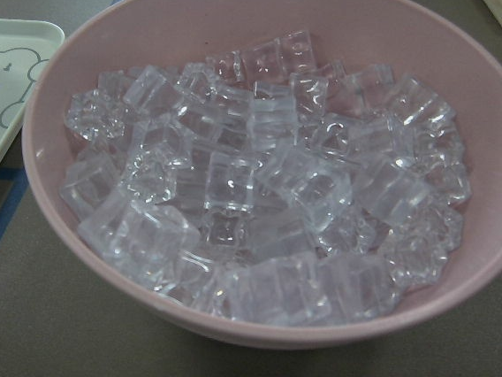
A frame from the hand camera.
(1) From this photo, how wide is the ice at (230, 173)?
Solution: 0.9 inches.
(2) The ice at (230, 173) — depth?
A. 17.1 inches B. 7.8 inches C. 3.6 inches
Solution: B
